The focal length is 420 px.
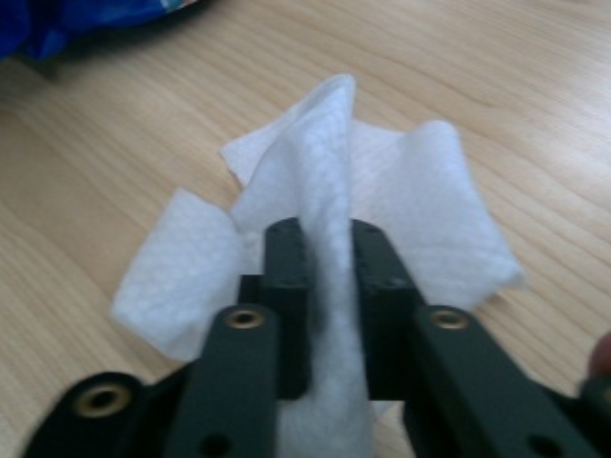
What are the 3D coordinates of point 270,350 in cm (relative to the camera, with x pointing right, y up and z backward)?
(-0.5, -1.8, -6.0)

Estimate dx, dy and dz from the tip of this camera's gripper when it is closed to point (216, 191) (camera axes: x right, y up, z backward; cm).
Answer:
(-3.1, 1.8, -1.6)

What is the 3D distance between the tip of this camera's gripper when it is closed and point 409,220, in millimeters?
25

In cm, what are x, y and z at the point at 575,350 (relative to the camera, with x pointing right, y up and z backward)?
(7.1, -3.2, -11.2)

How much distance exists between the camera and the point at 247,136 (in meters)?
0.14

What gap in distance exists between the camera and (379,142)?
0.13 meters

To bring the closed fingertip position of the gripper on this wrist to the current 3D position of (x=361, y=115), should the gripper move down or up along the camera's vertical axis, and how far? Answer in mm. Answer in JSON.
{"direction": "up", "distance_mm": 48}

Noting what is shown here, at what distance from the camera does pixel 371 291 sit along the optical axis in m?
0.07

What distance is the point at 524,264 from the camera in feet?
0.41

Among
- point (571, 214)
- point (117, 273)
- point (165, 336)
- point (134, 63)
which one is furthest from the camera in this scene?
point (134, 63)

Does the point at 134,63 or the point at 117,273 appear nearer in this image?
the point at 117,273

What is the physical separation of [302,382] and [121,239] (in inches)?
2.91

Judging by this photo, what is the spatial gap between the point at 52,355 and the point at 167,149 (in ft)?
0.23

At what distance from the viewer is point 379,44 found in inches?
6.79

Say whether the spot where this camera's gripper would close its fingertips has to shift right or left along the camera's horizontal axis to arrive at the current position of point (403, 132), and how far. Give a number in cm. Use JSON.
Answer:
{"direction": "right", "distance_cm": 3.0}

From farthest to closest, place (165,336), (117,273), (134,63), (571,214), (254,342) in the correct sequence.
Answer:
(134,63)
(571,214)
(117,273)
(165,336)
(254,342)

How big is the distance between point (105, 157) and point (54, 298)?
0.163 feet

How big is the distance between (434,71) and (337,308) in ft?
0.41

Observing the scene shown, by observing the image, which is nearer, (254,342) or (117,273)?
(254,342)

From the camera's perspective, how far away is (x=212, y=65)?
16.0 centimetres

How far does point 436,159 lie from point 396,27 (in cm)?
9.3

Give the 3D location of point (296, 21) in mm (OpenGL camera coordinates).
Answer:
(-4, 89, -177)

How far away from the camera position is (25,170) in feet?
0.42

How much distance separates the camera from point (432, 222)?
0.340 ft

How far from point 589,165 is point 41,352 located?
0.584 ft

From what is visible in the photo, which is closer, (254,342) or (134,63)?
(254,342)

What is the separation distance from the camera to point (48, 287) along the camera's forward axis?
11.0 centimetres
